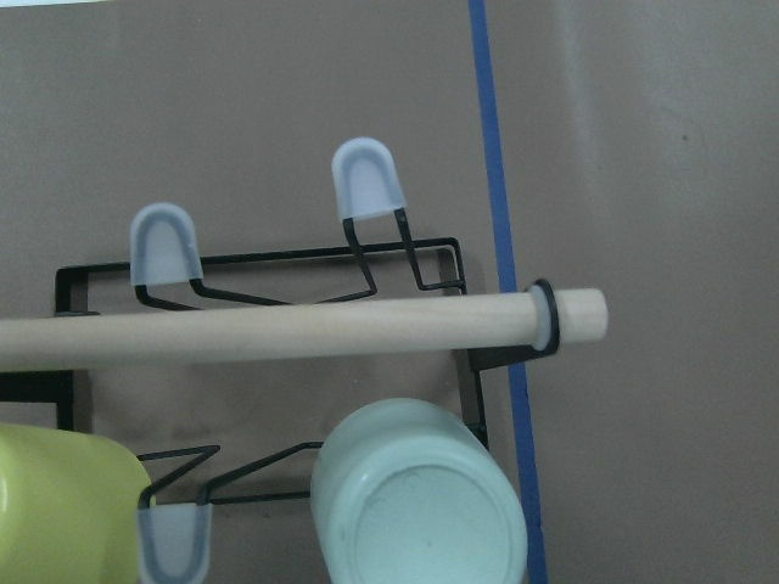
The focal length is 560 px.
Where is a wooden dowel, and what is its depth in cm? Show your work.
Location: (304, 325)
Endpoints: (267, 307), (269, 359)
Size in the image = sqrt((269 - 267)^2 + (359 - 307)^2) = 52 px
Real size ≈ 1.3 cm
Distance = focal length * real size / size in the image = 560 * 1.3 / 52 = 14.0 cm
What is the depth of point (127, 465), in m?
0.226
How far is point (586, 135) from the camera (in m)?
0.346
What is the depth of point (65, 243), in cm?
33.4
